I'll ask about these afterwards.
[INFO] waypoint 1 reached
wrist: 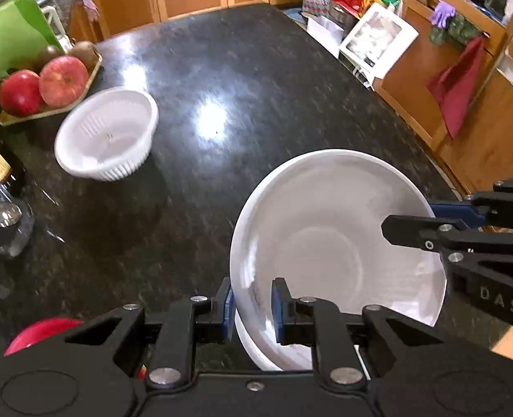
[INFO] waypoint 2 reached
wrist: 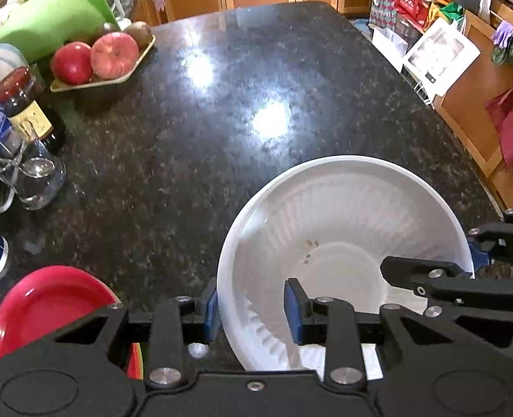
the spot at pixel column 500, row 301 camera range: 85 millimeters
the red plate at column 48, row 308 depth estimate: 247 millimeters
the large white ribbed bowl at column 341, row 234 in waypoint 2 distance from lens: 182 millimeters
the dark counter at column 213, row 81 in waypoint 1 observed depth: 422 millimeters
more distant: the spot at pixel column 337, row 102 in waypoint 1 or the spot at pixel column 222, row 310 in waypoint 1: The spot at pixel column 337, row 102 in waypoint 1
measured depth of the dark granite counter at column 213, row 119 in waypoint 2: 371 millimeters
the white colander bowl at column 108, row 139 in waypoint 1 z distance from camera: 357 millimeters
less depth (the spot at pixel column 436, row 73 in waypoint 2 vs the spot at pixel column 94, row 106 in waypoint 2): The spot at pixel column 94, row 106 in waypoint 2
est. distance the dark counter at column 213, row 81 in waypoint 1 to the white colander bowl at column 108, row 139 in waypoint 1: 172 millimeters
